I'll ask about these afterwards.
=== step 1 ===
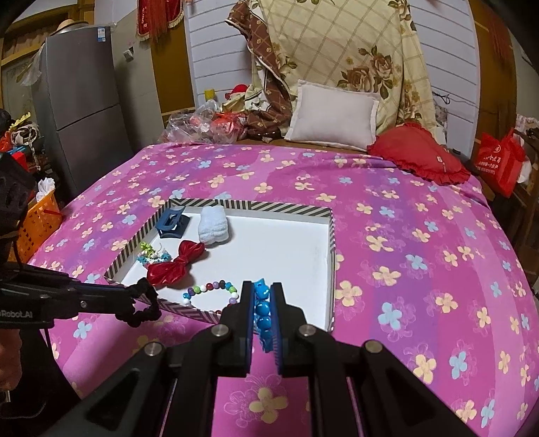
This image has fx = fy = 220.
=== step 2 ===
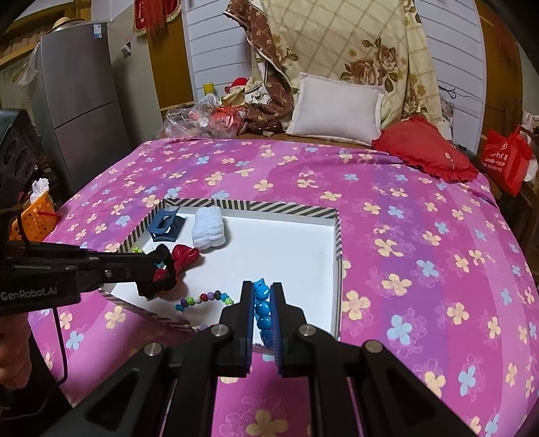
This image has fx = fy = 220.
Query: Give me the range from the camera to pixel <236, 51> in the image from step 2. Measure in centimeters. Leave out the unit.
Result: 94.9
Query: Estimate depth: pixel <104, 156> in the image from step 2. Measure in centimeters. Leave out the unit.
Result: 110.9
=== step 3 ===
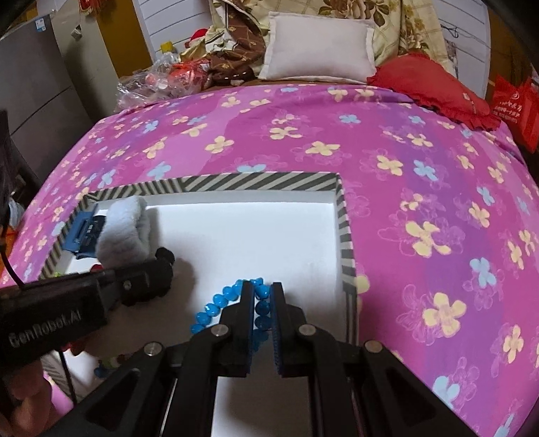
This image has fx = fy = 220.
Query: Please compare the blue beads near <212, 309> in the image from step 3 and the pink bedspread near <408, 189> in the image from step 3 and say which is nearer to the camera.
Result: blue beads
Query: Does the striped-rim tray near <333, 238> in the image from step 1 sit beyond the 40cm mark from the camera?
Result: no
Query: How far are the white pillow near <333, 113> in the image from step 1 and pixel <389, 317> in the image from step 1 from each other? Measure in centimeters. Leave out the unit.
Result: 88.5
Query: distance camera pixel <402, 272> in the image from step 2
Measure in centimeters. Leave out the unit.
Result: 26.3
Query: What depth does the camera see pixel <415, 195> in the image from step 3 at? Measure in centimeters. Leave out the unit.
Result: 19.2
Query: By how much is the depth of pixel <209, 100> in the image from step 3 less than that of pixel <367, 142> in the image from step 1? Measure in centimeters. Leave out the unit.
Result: 34.1
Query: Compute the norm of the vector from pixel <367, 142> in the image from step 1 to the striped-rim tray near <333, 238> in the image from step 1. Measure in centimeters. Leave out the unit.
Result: 70.4
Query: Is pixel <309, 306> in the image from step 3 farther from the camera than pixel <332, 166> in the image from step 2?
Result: no
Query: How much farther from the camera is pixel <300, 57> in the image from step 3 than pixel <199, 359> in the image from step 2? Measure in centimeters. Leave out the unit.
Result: 52.0
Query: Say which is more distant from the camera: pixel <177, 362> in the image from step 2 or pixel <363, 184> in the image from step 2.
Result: pixel <363, 184> in the image from step 2
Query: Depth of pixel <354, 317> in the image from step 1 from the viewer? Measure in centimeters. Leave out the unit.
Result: 23.4
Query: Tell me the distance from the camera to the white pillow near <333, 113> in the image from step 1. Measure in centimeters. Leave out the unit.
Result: 86.2
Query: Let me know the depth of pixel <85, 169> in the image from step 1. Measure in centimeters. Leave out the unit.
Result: 99.1
